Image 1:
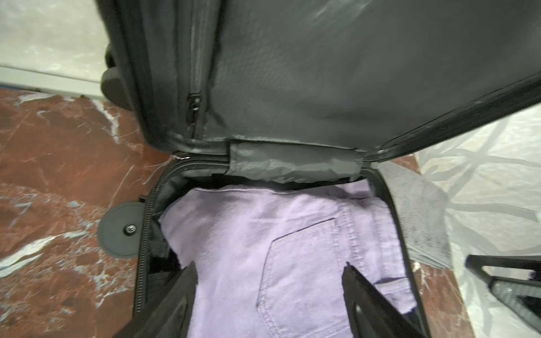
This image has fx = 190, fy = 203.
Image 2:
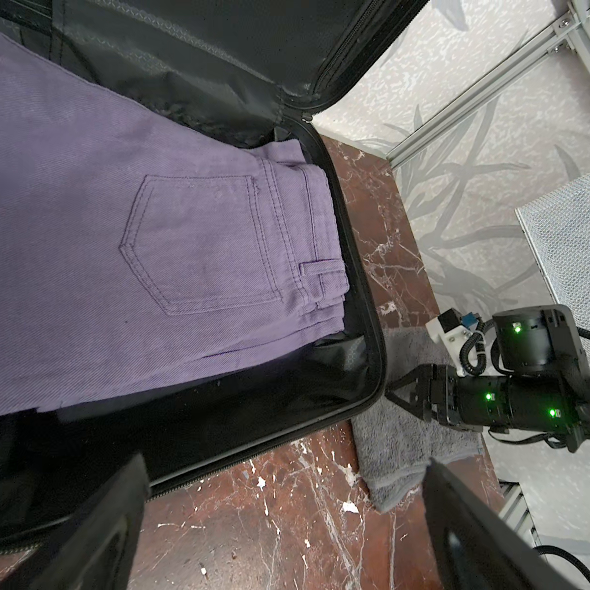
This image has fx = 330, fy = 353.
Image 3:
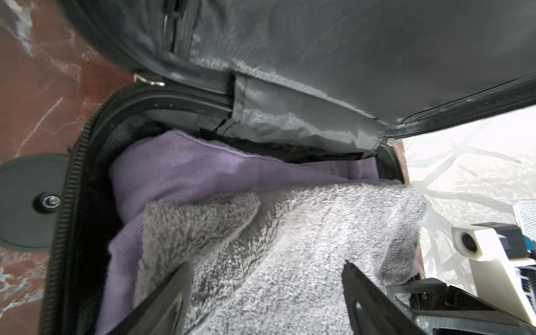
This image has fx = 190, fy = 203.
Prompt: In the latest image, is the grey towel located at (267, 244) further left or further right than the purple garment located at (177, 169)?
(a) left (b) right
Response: (b)

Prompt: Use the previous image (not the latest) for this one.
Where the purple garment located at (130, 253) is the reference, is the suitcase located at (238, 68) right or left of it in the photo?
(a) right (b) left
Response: (a)

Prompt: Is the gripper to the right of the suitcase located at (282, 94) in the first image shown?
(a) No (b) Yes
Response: (a)

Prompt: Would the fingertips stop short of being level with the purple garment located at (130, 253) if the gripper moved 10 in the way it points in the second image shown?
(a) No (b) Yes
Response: (a)

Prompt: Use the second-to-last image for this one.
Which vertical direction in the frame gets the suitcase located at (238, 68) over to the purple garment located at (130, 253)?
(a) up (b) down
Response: (b)

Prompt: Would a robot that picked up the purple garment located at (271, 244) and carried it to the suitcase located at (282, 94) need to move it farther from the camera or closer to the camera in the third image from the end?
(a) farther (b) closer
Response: (b)

